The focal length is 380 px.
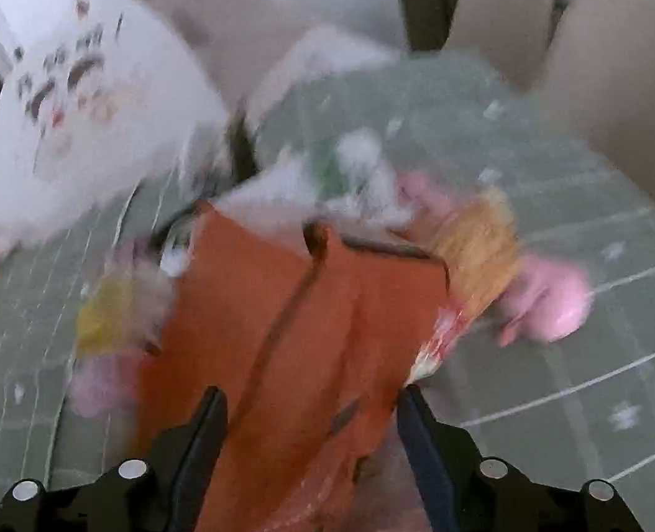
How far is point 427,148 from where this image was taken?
0.297 metres

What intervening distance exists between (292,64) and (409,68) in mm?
182

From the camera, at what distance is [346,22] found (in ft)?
5.486

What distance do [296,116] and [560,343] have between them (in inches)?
13.21

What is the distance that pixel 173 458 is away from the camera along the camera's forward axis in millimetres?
73

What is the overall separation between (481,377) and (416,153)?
19.2 centimetres

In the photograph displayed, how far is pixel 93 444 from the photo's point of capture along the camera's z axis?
182mm

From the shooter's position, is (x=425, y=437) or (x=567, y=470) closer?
(x=425, y=437)

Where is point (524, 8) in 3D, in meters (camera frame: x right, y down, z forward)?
(0.526, -0.696, 0.752)

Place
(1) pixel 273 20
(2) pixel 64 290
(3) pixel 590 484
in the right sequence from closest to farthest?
(3) pixel 590 484, (2) pixel 64 290, (1) pixel 273 20

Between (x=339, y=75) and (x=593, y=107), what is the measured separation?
54.9 cm

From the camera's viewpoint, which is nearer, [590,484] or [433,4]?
[590,484]

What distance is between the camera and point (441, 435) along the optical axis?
83 mm

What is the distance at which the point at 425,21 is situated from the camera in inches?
58.83

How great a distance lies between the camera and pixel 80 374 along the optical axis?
8.63 inches

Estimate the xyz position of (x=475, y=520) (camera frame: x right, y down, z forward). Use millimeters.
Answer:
(30, 49, 60)

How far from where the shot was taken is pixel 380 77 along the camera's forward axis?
1.380 ft

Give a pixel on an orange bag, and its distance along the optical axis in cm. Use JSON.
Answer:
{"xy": [304, 353], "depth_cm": 11.8}
